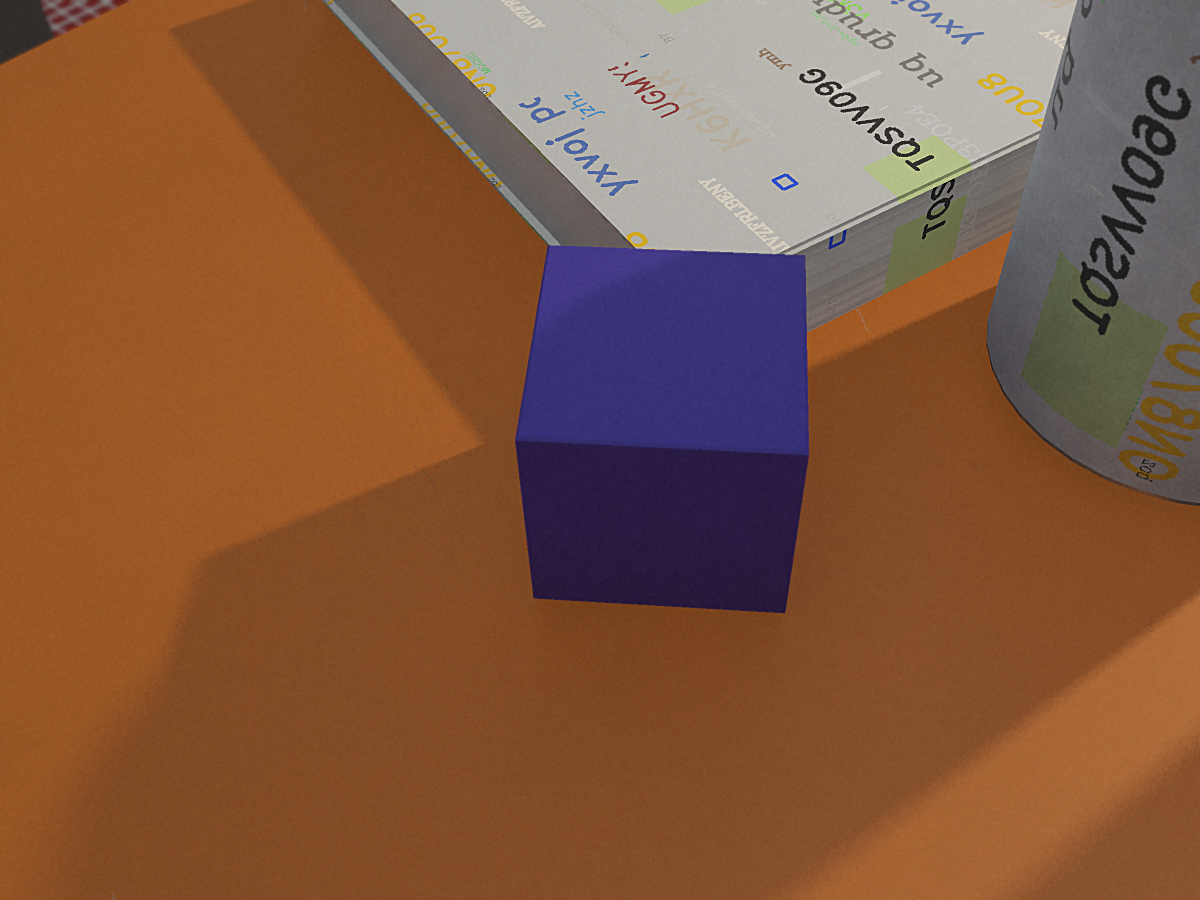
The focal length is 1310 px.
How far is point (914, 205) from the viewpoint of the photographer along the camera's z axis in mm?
261

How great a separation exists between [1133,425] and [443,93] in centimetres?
17.3

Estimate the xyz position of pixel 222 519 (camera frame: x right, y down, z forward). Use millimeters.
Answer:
(-70, 13, 243)

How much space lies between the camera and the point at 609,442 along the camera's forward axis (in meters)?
0.195

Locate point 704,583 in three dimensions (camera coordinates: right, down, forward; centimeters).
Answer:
(1.8, 2.2, 22.1)

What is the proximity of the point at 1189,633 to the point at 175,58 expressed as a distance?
0.274 metres

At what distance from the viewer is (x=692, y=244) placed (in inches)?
9.85

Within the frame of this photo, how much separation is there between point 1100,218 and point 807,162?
7.1cm

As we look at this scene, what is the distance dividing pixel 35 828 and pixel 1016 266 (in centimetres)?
19.1

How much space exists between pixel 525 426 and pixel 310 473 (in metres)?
0.068

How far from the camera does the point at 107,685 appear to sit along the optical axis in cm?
22.1

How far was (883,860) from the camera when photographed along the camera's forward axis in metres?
0.198

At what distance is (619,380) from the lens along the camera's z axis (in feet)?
0.667

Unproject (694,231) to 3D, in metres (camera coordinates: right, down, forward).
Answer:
(0.018, -0.042, 0.252)

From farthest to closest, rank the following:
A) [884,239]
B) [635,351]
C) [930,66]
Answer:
[930,66], [884,239], [635,351]

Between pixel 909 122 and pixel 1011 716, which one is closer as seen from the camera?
pixel 1011 716

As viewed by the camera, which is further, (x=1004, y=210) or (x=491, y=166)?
(x=491, y=166)

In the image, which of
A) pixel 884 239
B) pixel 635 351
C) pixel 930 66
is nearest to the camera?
pixel 635 351

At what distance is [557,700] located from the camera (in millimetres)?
217

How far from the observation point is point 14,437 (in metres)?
0.257

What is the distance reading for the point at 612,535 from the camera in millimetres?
213

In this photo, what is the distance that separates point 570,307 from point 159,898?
11.1cm
